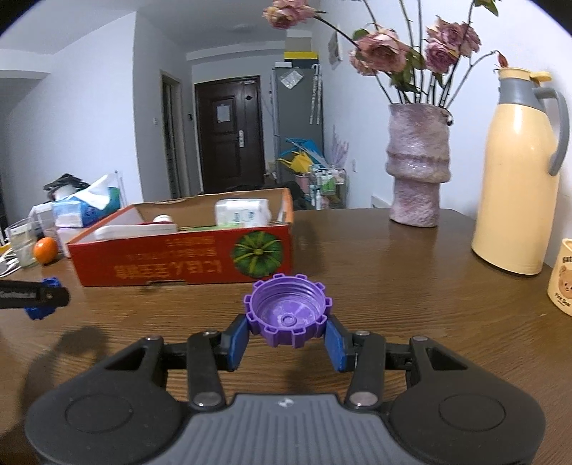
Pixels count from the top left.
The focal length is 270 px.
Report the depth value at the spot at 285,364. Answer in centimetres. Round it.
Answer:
20
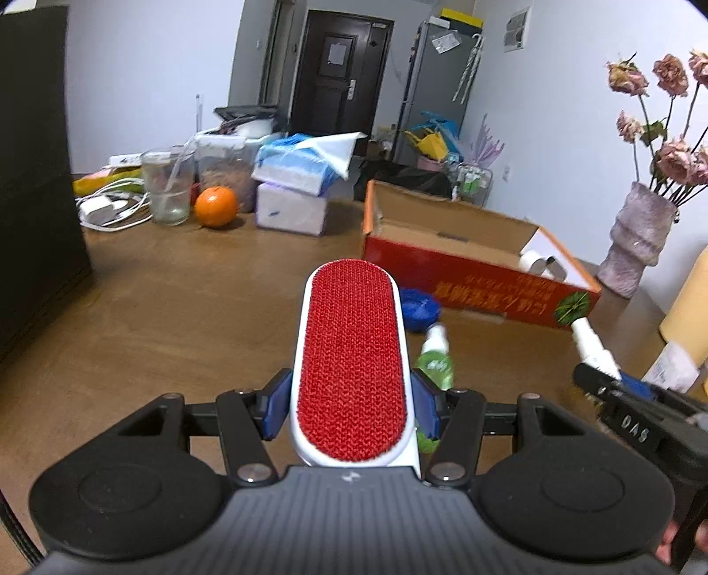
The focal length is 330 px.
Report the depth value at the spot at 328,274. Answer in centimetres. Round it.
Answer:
19
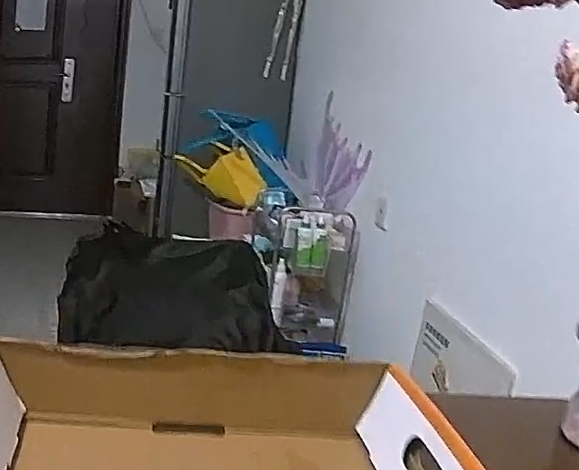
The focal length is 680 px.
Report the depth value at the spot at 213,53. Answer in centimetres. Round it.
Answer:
298
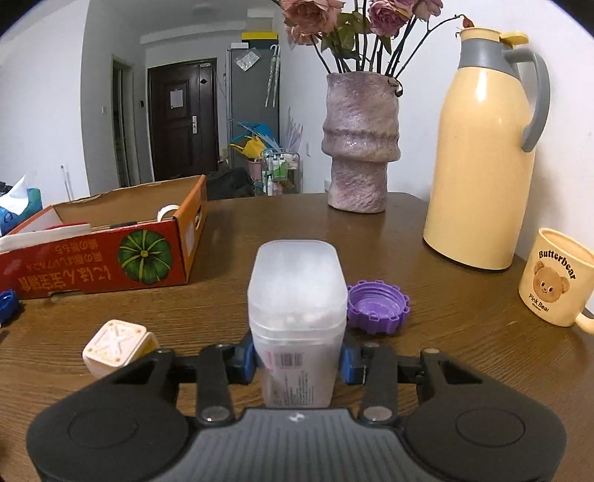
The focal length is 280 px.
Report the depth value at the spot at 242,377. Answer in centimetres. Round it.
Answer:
9
